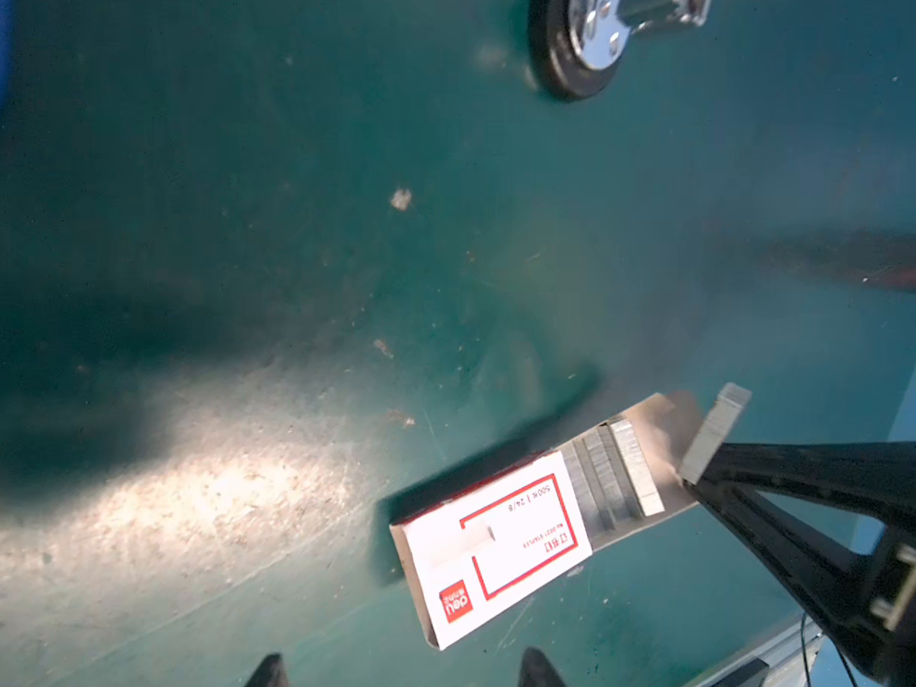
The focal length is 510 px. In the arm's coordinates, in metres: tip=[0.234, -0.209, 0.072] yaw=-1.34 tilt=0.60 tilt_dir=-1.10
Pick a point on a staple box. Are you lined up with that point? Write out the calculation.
Staple box: pixel (495, 550)
Where the gripper would land if lowered straight down: (275, 490)
Error right in the picture ≈ 0.069 m
Error up in the picture ≈ -0.037 m
Picture right, in the arm's axes = (cos(yaw), sin(yaw)) = (cos(-1.34), sin(-1.34)) = (0.229, -0.973)
Picture up, in the arm's axes = (-sin(yaw), cos(yaw)) = (0.973, 0.229)
Move = error right × picture right + error up × picture up = 0.069 × (0.229, -0.973) + (-0.037) × (0.973, 0.229) = (-0.020, -0.076) m
New position = tip + move = (0.234, -0.209) + (-0.020, -0.076) = (0.214, -0.285) m
Distance to move = √((-0.020)² + (-0.076)²) = 0.079 m
Lined up (within 0.02 m)? 0.079 ≥ 0.02, so no
